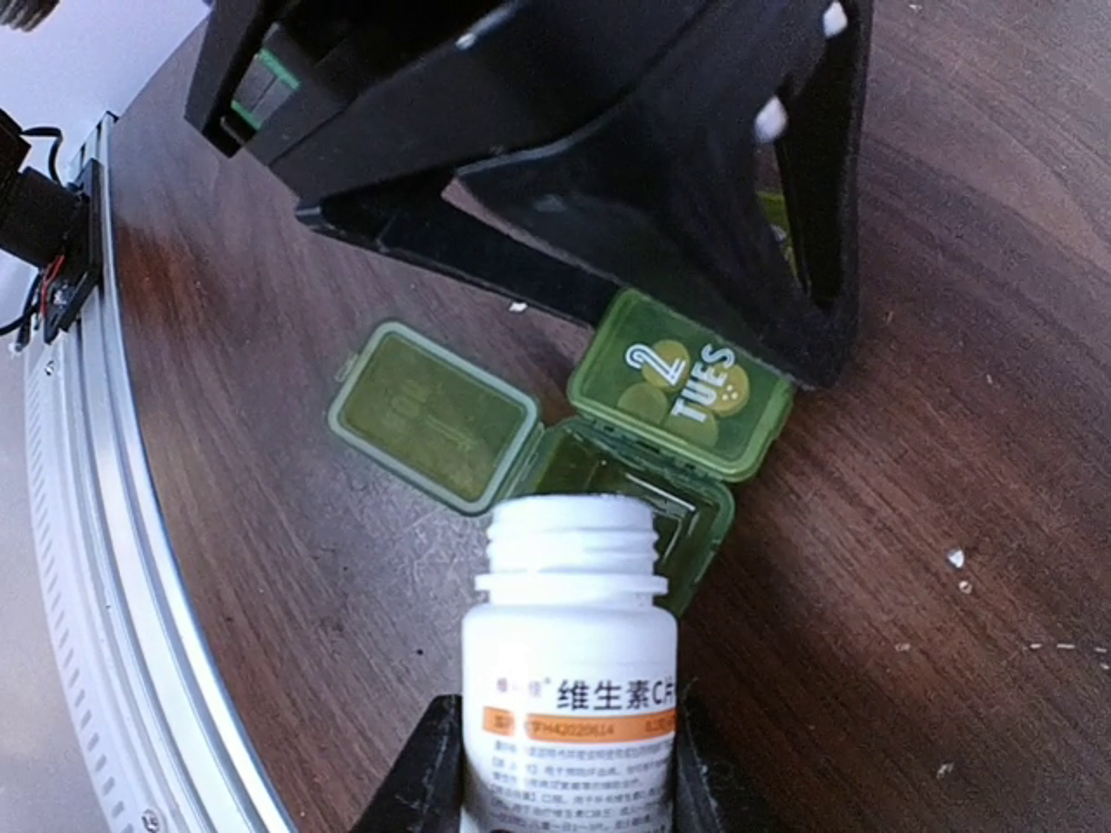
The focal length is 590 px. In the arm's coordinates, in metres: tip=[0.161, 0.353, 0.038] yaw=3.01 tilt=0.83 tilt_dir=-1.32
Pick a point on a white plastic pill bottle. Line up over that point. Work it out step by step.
White plastic pill bottle: at (565, 693)
Going straight down, the gripper lands at: (573, 728)
Error right in the image: about 0.008 m
Error up in the image: about 0.009 m
Image right, in the arm's axes = (cos(yaw), sin(yaw)) = (cos(3.01), sin(3.01)) = (-0.991, 0.131)
Image up, in the arm's axes = (-sin(yaw), cos(yaw)) = (-0.131, -0.991)
Move = error right * image right + error up * image up = 0.008 * (-0.991, 0.131) + 0.009 * (-0.131, -0.991) = (-0.009, -0.008) m
New position = tip + move = (0.161, 0.353) + (-0.009, -0.008) = (0.152, 0.345) m
Length of the move = sqrt((-0.009)^2 + (-0.008)^2) = 0.012 m
Lined up before the move (within 0.02 m)? 0.012 < 0.02, so yes
